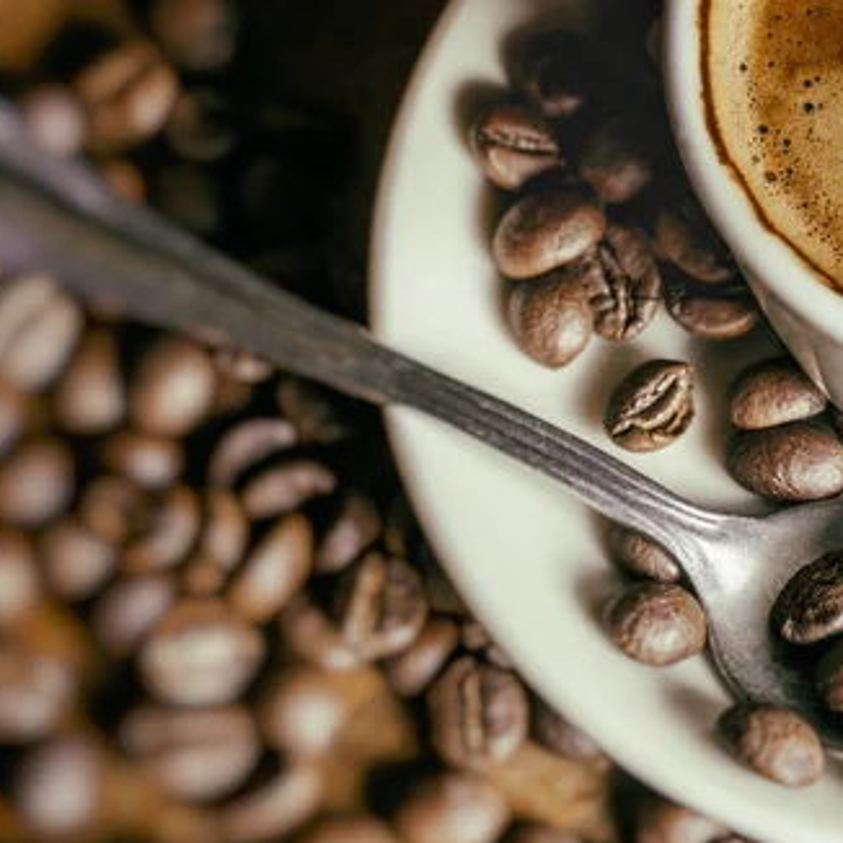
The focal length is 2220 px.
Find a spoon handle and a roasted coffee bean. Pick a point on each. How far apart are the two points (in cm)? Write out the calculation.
Spoon handle: pixel (231, 301), depth: about 18.4 cm
Roasted coffee bean: pixel (192, 748), depth: about 19.8 cm
Offset across the image: about 3.9 cm
Depth offset = 19.8 - 18.4 = 1.4 cm
Straight-line distance = sqrt(offset across the image^2 + depth offset^2) = sqrt(3.9^2 + 1.4^2) = 4.1 cm
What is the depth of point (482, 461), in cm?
20.8
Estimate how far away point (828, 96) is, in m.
0.204
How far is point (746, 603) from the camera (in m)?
0.214
